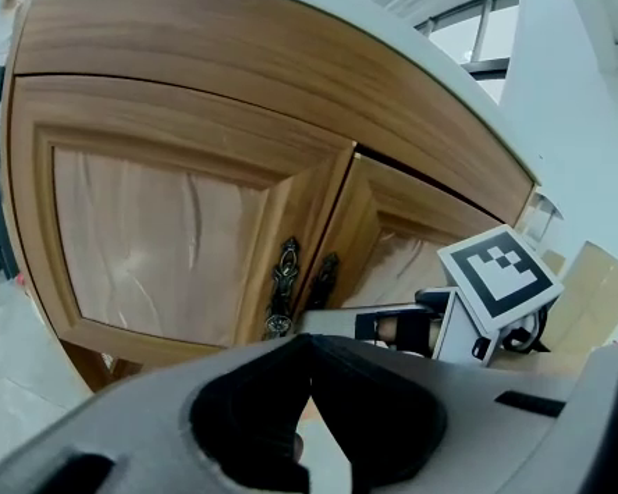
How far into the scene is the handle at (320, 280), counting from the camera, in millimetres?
From where the picture was taken, the handle at (320, 280) is about 180 millimetres away.
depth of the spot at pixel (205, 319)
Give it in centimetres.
The z-distance from the camera to the spot at pixel (205, 319) is 18.3 centimetres.
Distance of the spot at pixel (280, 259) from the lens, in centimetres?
The spot at pixel (280, 259) appears at a camera distance of 16.0 centimetres.
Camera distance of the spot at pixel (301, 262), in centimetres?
The estimated depth of the spot at pixel (301, 262) from the camera is 16.6 centimetres.
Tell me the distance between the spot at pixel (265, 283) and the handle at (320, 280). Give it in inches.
The spot at pixel (265, 283) and the handle at (320, 280) sit about 1.9 inches from each other.
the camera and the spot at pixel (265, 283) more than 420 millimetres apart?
no
